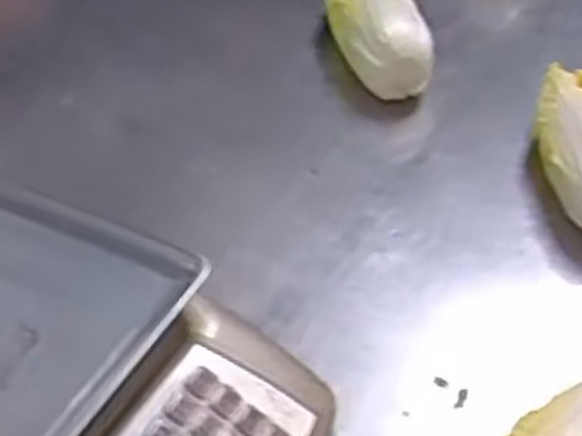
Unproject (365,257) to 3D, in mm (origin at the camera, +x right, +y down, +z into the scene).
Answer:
(58, 30, 792)

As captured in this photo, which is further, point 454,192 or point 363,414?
point 454,192

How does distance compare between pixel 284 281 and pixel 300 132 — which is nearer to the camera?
pixel 284 281

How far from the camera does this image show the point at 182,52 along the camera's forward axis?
102.5 centimetres

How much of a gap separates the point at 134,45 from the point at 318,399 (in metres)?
0.489

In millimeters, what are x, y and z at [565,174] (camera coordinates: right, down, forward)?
(203, -32, 748)

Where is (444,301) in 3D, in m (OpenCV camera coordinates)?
(0.113, 0.061, 0.755)

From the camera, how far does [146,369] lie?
63.6 centimetres

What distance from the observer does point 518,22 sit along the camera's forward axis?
1.004m

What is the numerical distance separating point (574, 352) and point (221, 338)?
0.256 metres

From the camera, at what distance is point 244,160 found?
0.895 m

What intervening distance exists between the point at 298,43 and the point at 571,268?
37.3cm

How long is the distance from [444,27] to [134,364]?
0.522m

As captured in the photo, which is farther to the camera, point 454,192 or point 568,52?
point 568,52

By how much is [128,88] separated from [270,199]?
0.705ft

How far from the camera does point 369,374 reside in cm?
72.0

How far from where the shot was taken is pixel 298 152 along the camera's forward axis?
2.930ft

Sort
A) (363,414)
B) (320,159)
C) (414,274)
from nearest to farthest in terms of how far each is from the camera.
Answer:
(363,414), (414,274), (320,159)

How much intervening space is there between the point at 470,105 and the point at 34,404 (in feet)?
1.593

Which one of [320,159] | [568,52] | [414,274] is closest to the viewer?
[414,274]

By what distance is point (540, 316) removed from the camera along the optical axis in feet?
2.462

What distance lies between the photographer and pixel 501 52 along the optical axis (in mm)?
972

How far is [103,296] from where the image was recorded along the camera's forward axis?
2.156ft
